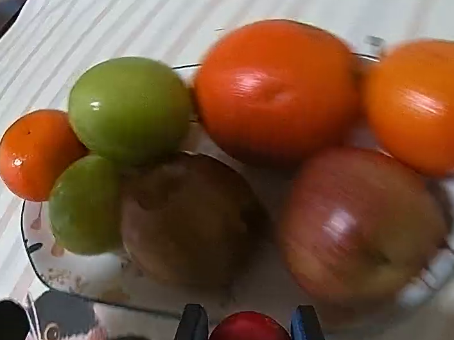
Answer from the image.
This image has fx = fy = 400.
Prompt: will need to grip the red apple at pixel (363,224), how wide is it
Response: About 61 mm, judging by the image.

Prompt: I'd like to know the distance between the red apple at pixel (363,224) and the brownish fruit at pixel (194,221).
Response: That's roughly 68 mm.

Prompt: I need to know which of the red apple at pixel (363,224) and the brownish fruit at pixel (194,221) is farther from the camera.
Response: That would be the brownish fruit.

